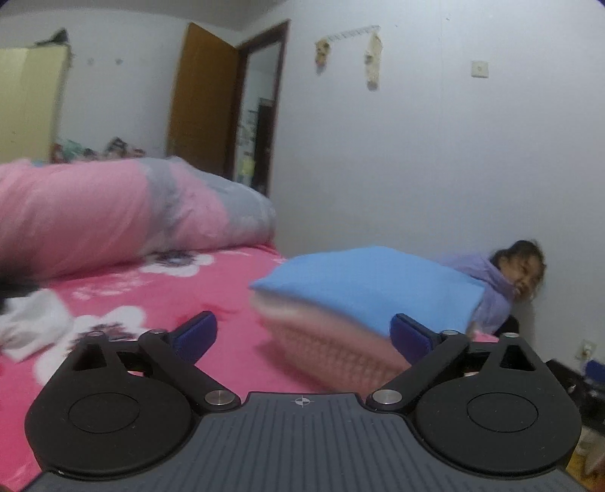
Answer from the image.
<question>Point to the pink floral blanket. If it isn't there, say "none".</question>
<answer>(151,302)</answer>
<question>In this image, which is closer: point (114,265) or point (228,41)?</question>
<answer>Point (114,265) is in front.</answer>
